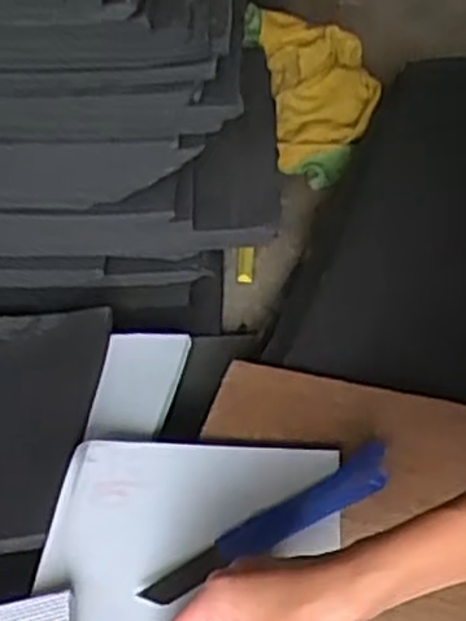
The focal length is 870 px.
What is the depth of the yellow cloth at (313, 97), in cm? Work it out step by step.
Edges: (272, 9), (321, 189)
True size across the view ≈ 21.1 cm
Size in pixels = √((321 − 272)² + (189 − 9)²) = 187 px
Distance from the camera = focal length × true size ÷ size in pixels = 870 × 21.1 ÷ 187 = 98.2 cm
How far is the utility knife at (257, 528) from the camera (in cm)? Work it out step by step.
Edges: (150, 603), (386, 449)
True size across the view ≈ 18.0 cm
Size in pixels = √((386 − 150)² + (603 − 449)²) = 282 px
Distance from the camera = focal length × true size ÷ size in pixels = 870 × 18.0 ÷ 282 = 55.5 cm
